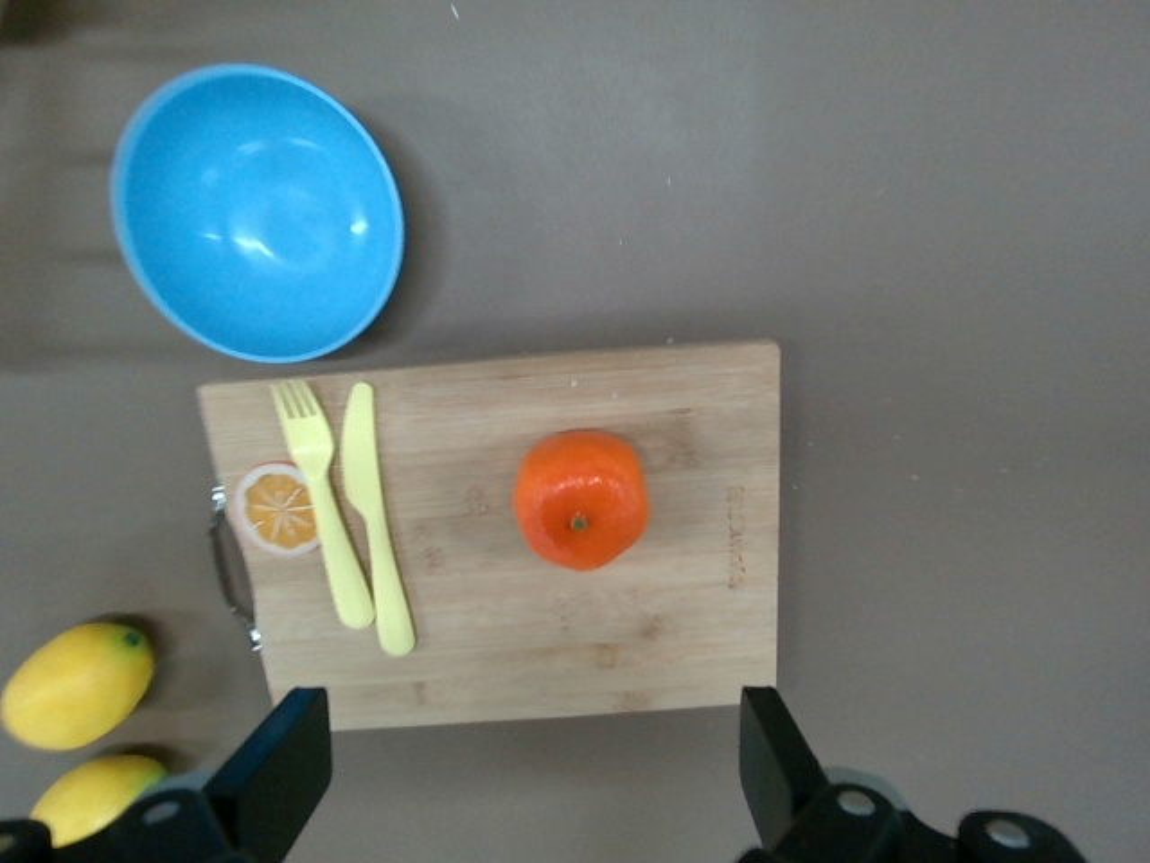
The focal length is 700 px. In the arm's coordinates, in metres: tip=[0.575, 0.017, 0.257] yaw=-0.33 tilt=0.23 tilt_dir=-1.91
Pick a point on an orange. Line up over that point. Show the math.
Orange: pixel (581, 489)
Where the gripper would land: (562, 413)
Gap right in the image ~ 0.010 m
Gap up in the image ~ -0.024 m
Image right, in the arm's axes = (cos(yaw), sin(yaw)) = (cos(-0.33), sin(-0.33)) = (0.946, -0.324)
Image up, in the arm's axes = (-sin(yaw), cos(yaw)) = (0.324, 0.946)
Move = gap right * image right + gap up * image up = 0.010 * (0.946, -0.324) + (-0.024) * (0.324, 0.946) = (0.002, -0.026) m
New position = tip + move = (0.575, 0.017) + (0.002, -0.026) = (0.577, -0.009) m
Distance to move = sqrt(0.002**2 + (-0.026)**2) = 0.026 m
Lined up before the move (within 0.02 m)? 0.026 >= 0.02, so no
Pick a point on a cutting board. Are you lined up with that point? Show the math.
Cutting board: pixel (669, 628)
Where the gripper would land: (562, 413)
Gap right in the image ~ 0.064 m
Gap up in the image ~ -0.141 m
Image right, in the arm's axes = (cos(yaw), sin(yaw)) = (cos(-0.33), sin(-0.33)) = (0.946, -0.324)
Image up, in the arm's axes = (-sin(yaw), cos(yaw)) = (0.324, 0.946)
Move = gap right * image right + gap up * image up = 0.064 * (0.946, -0.324) + (-0.141) * (0.324, 0.946) = (0.015, -0.154) m
New position = tip + move = (0.575, 0.017) + (0.015, -0.154) = (0.590, -0.137) m
Distance to move = sqrt(0.015**2 + (-0.154)**2) = 0.155 m
Lined up (within 0.02 m)? 0.155 >= 0.02, so no
